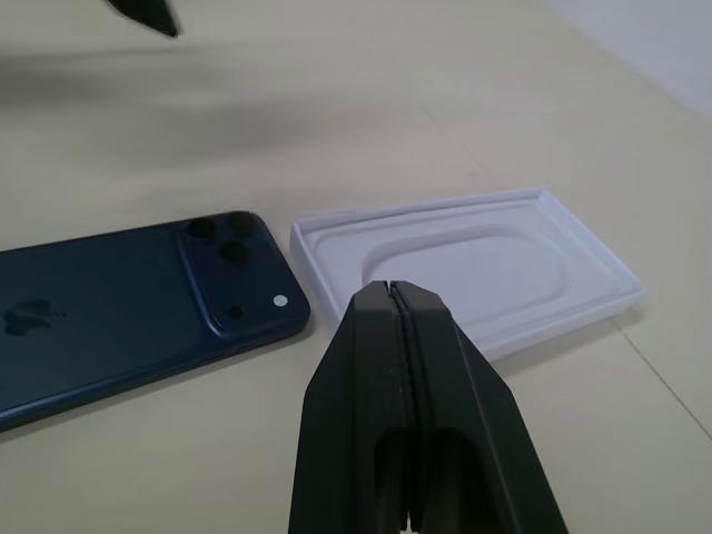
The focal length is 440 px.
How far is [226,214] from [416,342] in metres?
0.171

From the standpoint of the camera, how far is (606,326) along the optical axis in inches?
9.02

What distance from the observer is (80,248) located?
0.633 feet

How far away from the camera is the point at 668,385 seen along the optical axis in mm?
212

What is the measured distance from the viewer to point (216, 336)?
17.9 centimetres

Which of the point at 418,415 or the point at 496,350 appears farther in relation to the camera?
the point at 496,350

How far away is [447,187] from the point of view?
28.6 cm

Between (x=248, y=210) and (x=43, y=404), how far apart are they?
0.426 feet

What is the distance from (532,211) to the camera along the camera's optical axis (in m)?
0.284

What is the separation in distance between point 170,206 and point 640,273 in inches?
10.80

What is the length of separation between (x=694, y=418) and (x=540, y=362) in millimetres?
76

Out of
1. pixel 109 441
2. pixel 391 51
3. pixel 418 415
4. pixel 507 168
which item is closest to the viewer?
pixel 418 415

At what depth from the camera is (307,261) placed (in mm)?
211

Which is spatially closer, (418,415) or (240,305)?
(418,415)

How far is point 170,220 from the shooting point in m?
0.226

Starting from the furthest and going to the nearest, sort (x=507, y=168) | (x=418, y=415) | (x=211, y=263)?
(x=507, y=168), (x=211, y=263), (x=418, y=415)

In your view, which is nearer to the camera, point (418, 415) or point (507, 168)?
point (418, 415)

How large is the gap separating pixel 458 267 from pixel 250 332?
0.117 meters

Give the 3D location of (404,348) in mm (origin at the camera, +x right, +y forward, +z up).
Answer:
(9, 71, -13)

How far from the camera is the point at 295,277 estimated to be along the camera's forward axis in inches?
8.55

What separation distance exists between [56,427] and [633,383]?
0.802 ft

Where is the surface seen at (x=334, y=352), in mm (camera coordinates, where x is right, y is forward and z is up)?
(-3, 72, -14)

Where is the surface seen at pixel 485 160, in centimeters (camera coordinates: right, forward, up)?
(9.9, 31.8, 7.7)
